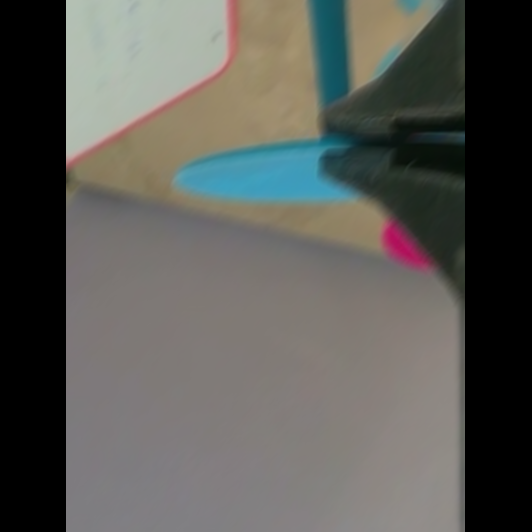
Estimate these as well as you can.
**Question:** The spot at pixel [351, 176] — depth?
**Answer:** 4.6 inches.

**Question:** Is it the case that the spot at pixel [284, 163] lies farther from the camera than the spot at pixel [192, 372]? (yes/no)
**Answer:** No.

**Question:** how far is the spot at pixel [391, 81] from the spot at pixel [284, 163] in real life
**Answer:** 2.2 inches.

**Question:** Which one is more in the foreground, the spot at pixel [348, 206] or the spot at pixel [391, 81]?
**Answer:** The spot at pixel [391, 81].

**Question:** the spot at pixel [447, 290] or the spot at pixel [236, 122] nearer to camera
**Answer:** The spot at pixel [236, 122].

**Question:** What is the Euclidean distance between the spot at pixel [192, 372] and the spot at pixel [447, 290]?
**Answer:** 13.6 inches.

